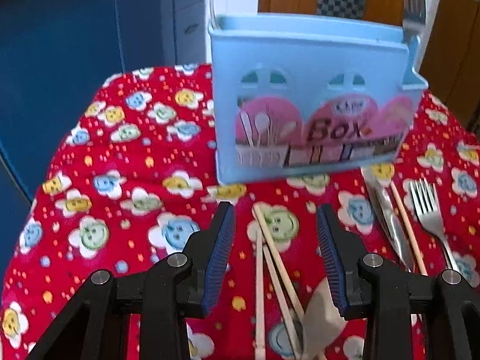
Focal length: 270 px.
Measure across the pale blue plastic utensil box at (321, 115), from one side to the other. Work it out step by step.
Physical span: about 14.0 cm
Edge pixels: (316, 16), (324, 172)
Apparent span = sqrt((324 - 316)^2 + (172 - 16)^2) = 156 px
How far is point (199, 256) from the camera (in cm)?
7.8
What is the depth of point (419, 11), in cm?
20.9
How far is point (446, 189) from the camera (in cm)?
23.8
